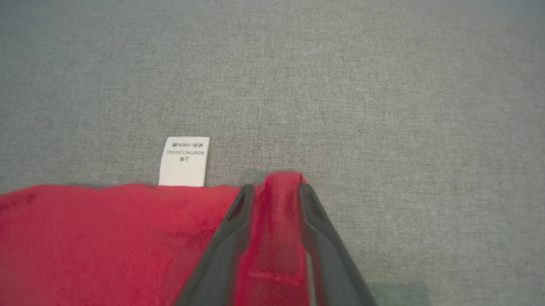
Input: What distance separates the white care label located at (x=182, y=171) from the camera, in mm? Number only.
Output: 120
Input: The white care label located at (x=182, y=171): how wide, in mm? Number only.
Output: 27
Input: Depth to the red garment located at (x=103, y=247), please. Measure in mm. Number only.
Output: 102
